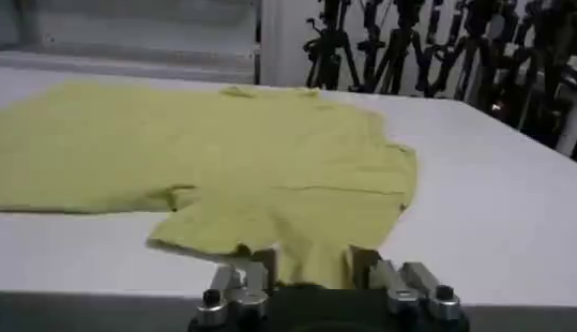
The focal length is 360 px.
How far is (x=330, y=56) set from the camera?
3.853ft

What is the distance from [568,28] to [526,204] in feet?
3.98

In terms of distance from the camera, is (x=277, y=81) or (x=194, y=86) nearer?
(x=194, y=86)

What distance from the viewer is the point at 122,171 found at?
1.088ft

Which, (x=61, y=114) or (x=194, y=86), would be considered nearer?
(x=61, y=114)

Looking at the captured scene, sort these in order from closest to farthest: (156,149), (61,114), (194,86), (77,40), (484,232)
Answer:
1. (484,232)
2. (156,149)
3. (61,114)
4. (194,86)
5. (77,40)

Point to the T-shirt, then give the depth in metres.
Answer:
(229,163), 0.367 metres

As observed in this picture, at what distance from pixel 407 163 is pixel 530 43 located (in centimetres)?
139.7

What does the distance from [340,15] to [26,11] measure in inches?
47.99

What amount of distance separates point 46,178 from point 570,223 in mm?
475

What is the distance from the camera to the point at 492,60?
1168 millimetres

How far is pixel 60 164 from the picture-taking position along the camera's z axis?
1.113 ft

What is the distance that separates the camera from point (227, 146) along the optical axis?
0.41 meters

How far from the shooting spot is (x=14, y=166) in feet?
1.08

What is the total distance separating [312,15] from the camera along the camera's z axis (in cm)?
160.1

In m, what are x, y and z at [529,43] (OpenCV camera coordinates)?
(0.979, -0.497, 1.398)

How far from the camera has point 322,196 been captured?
314 mm

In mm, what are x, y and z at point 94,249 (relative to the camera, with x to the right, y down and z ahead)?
(-127, 55, 237)
